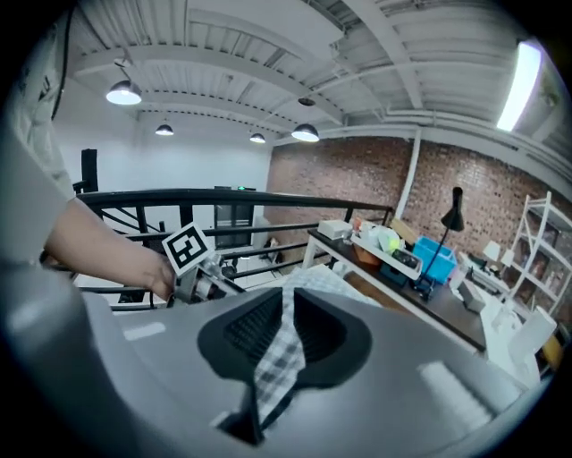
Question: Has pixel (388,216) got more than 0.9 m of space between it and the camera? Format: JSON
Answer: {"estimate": true}

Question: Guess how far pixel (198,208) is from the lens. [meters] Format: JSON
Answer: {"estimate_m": 4.93}

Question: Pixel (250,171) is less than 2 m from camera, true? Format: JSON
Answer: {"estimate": false}

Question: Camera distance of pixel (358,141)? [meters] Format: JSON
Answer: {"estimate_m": 2.70}

